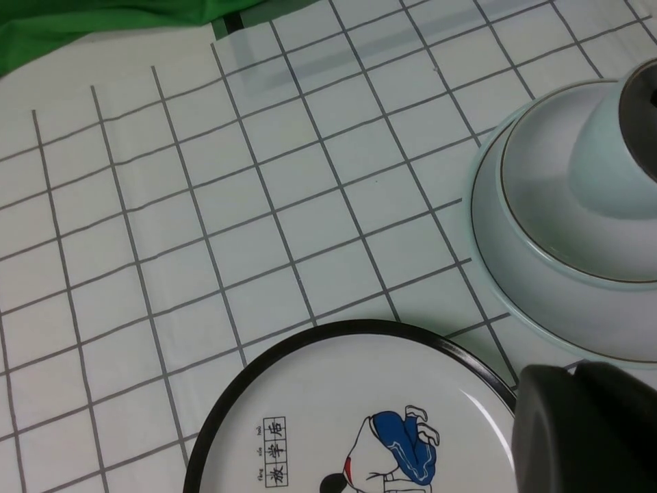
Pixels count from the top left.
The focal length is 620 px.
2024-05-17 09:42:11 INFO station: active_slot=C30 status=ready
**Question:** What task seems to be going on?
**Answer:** It looks like tableware is being handled or arranged on a table, though the exact step isn't clear.

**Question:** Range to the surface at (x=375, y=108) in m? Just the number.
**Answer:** 0.431

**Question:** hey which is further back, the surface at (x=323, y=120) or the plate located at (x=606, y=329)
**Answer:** surface at (x=323, y=120)

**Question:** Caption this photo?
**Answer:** A cartoon plate and a pale cup on stacked dishes sit on a white cloth with a dark grid.

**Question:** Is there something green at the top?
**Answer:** Yes, there is green fabric-like material at the top left.

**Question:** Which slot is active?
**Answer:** The active slot is C30.

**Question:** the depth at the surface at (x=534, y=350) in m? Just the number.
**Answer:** 0.354

